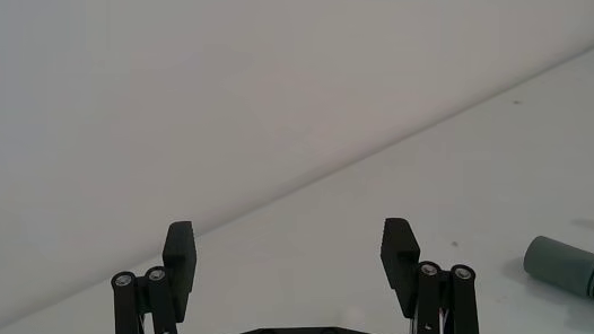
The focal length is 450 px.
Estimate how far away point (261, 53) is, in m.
0.392
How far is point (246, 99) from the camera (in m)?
0.401
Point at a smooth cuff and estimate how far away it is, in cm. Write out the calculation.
Pixel: (560, 262)
Edge pixels: (554, 283), (567, 244)
Span in pixels = √((567 − 554)² + (283 − 244)²) = 41 px
True span ≈ 2.6 cm
Depth = focal length × true span / span in pixels = 450 × 2.6 / 41 = 28.5 cm
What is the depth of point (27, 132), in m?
0.316
